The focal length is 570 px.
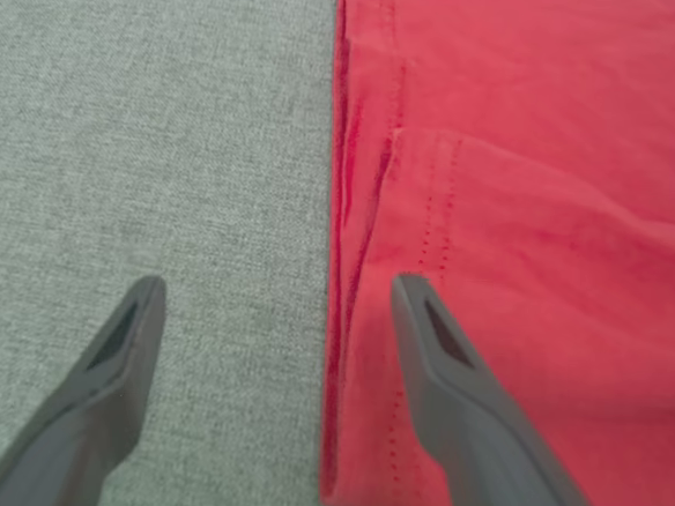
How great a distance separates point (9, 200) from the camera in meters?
0.134

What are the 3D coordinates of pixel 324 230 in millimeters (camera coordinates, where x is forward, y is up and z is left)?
(144, 6, 4)

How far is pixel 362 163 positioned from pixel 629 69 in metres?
0.104

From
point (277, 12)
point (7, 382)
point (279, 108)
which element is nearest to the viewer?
point (7, 382)

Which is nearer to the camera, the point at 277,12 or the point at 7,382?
the point at 7,382

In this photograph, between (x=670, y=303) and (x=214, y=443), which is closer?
(x=214, y=443)

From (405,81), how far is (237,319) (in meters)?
0.090

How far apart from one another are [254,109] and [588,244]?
9.5cm

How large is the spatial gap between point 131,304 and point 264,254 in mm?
48

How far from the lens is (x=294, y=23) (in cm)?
18.5

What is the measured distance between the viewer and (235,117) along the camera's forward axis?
15.8 centimetres

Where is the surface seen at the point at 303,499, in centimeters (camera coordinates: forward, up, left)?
(11.3, -5.1, 0.7)

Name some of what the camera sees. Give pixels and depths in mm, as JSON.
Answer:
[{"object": "garment", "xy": [664, 184], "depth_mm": 169}]

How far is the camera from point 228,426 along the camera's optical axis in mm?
117

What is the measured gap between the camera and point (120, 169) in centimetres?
14.3

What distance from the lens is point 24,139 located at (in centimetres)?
14.3

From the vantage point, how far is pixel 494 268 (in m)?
0.140

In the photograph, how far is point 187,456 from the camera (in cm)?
11.3
